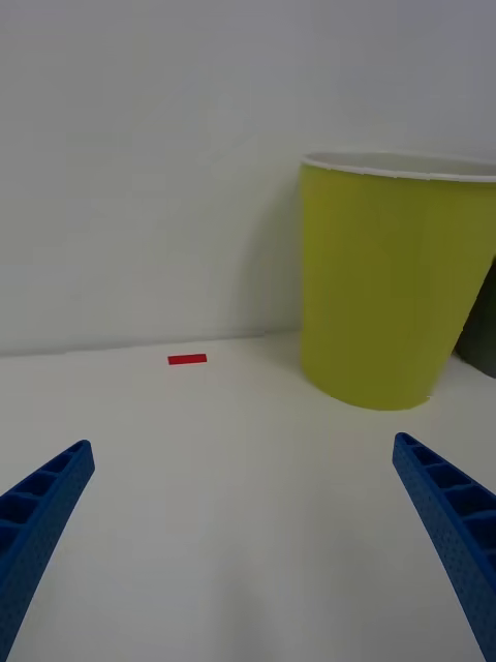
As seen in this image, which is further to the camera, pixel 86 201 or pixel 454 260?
pixel 86 201

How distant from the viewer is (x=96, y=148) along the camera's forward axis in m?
0.40

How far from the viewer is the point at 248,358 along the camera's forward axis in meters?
0.49

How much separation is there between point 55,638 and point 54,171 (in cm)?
38.3

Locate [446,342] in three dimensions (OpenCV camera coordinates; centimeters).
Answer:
(19.4, 0.9, 39.2)

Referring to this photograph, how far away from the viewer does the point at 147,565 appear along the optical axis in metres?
0.26

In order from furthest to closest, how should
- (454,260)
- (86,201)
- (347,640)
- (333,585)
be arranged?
(86,201) → (454,260) → (333,585) → (347,640)

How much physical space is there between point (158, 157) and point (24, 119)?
125 mm

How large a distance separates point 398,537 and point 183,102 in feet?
1.38

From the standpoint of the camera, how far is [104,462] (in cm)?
33.7

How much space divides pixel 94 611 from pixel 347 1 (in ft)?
1.76

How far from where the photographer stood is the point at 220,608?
0.775ft

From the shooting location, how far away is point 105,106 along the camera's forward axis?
38.4 cm

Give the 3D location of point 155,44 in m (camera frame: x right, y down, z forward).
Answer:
(-0.084, -0.265, 0.370)

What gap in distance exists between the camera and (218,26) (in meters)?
0.37

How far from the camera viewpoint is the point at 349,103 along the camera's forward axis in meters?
0.43

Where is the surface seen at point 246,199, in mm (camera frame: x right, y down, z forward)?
(0, -150, 455)

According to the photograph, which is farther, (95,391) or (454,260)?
(95,391)

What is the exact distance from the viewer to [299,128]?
0.43 metres

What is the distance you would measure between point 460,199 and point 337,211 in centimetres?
9.0

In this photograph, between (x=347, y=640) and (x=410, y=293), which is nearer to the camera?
(x=347, y=640)

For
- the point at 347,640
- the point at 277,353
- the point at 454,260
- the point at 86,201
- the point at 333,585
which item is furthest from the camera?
the point at 277,353

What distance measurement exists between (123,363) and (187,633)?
303 mm
